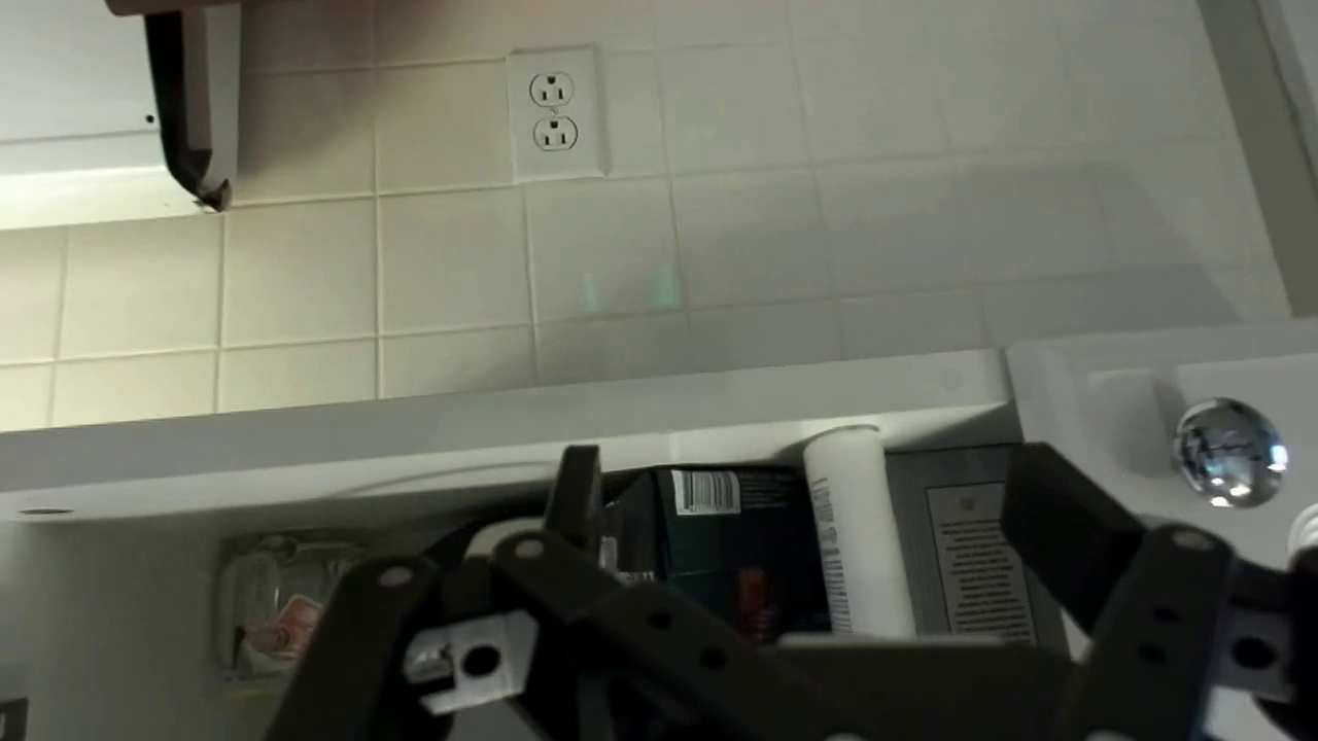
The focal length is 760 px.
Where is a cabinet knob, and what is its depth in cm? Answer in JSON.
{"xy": [1229, 454], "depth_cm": 22.1}
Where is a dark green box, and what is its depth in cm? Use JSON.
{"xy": [741, 524], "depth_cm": 32.9}
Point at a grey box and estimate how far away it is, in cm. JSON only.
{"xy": [974, 556], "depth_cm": 34.2}
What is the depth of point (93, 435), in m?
0.230
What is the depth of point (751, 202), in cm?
58.1
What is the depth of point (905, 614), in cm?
28.2
